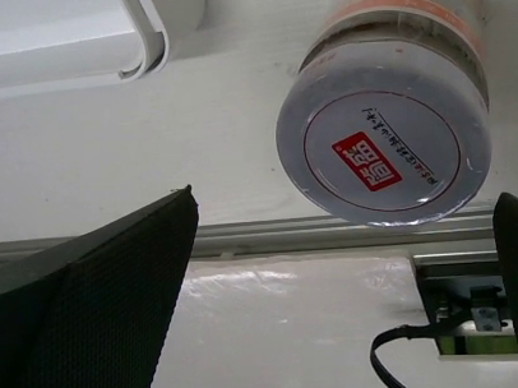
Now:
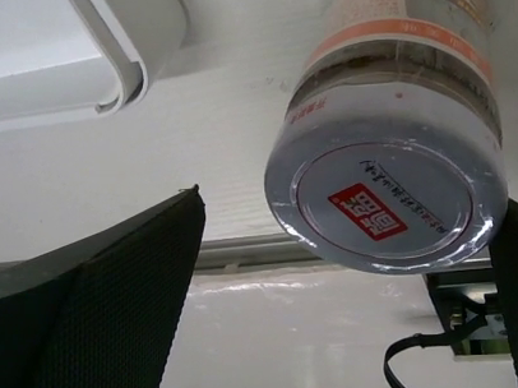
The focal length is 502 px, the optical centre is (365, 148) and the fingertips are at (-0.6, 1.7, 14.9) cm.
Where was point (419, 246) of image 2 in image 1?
[411, 198]
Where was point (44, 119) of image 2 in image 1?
[70, 82]
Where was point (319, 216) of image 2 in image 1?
[322, 165]
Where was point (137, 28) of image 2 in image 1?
[162, 0]
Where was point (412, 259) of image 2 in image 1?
[404, 211]
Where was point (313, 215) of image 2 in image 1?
[317, 163]
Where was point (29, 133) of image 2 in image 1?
[46, 107]
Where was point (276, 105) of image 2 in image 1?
[281, 90]
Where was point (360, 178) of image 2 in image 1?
[362, 127]
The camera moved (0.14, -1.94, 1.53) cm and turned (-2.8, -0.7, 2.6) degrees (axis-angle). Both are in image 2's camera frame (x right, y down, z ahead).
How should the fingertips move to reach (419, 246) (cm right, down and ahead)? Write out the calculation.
Match in image 1: (411, 198)
Lens distortion: small
Without the rotation = (411, 198) rotated by (2.8, 0.7, -2.6) degrees = (419, 171)
Parallax in y = 171 - 246 = -75 px
Pixels from centre = 171 - 148 = 23 px
Depth = (focal length * move down - pixels from centre * move ahead) / parallax = (502 * (-1.94) - 23 * 1.53) / (-75) = (-973.88 - 35.19) / (-75) = -1009.07 / (-75) = 13.5 cm
Right of the camera = (x - centre x) * depth / focal length = (419 - 365) * 13.5 / 502 = 1.5 cm
Down from the camera = (y - centre y) * depth / focal length = (246 - 148) * 13.5 / 502 = 2.6 cm
Offset = (right, down, depth) - fingertips = (1.5, 2.6, 13.5) - (-0.6, 1.7, 14.9) = (2.1, 0.9, -1.4) cm
If I closed now, would that point be between the fingertips? maybe
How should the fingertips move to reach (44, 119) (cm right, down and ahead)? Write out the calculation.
Match in image 1: (70, 82)
Lens distortion: small
Without the rotation = (70, 82) rotated by (2.8, 0.7, -2.6) degrees = (73, 71)
Parallax in y = 71 - 119 = -48 px
Pixels from centre = 71 - 148 = -77 px
Depth = (focal length * move down - pixels from centre * move ahead) / parallax = (502 * (-1.94) - (-77) * 1.53) / (-48) = (-973.88 - (-117.81)) / (-48) = -856.07 / (-48) = 17.8 cm
Right of the camera ~ -11.6 cm
Down from the camera ~ -1.0 cm
Offset = (right, down, depth) - fingertips = (-11.6, -1.0, 17.8) - (-0.6, 1.7, 14.9) = (-11.0, -2.7, 2.9) cm
If I closed now, would that point be between the fingertips? no
